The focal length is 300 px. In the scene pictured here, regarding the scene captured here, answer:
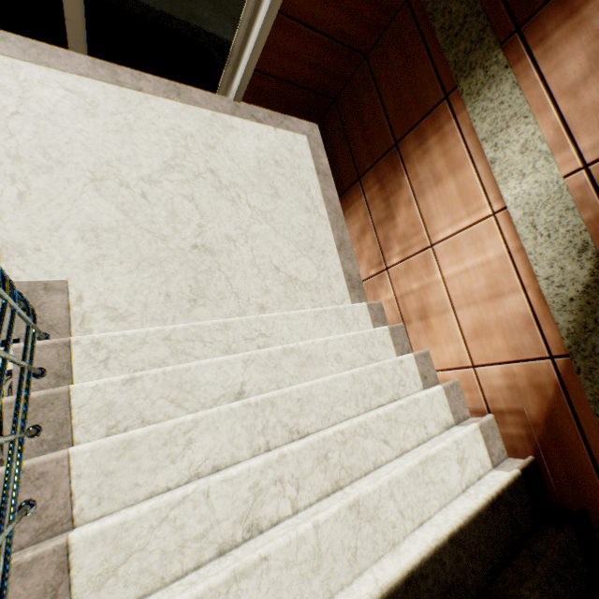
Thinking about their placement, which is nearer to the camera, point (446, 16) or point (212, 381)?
point (212, 381)

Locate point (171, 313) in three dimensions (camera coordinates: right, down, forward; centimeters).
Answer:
(-90, 10, 211)

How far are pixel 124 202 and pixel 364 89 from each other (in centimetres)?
247

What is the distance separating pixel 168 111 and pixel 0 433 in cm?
400

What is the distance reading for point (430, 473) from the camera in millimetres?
1717

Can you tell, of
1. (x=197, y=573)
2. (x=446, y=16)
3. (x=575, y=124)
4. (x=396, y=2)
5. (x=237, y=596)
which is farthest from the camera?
(x=396, y=2)

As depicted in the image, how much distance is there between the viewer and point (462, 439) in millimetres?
1940

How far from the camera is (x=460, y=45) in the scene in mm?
2137

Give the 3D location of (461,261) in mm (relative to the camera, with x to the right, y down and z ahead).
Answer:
(1238, -289, 2283)

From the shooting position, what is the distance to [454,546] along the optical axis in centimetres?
143

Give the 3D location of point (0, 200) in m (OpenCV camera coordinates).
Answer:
(-1.80, -0.59, 1.80)

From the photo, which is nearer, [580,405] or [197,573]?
[197,573]

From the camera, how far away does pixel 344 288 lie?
3016 mm

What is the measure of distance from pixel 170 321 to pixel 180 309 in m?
0.11

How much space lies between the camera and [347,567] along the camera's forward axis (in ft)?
4.33

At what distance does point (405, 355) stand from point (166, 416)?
5.85 feet

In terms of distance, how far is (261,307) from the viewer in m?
2.48

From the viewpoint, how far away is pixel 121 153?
89.1 inches

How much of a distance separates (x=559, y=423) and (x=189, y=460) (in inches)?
85.9

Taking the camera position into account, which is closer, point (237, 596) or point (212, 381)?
point (237, 596)

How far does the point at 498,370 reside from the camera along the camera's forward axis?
6.98 feet

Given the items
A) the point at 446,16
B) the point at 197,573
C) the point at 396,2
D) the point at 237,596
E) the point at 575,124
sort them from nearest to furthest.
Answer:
the point at 237,596
the point at 197,573
the point at 575,124
the point at 446,16
the point at 396,2

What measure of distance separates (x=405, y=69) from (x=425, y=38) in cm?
23
